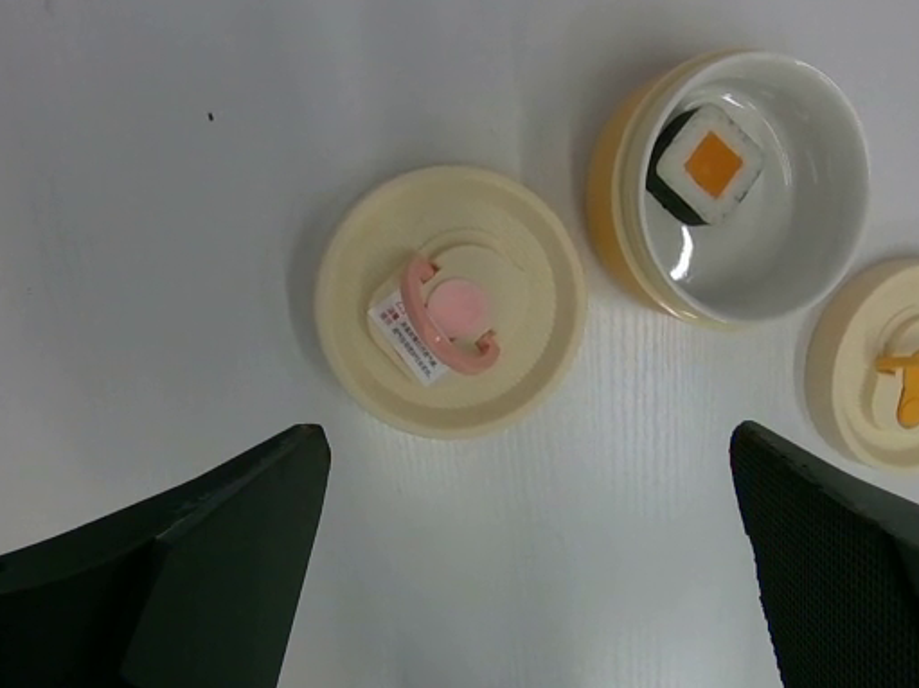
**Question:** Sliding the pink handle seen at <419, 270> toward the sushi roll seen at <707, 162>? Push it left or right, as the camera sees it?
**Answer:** Right

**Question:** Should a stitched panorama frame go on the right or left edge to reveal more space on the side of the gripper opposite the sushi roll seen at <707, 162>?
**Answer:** Left

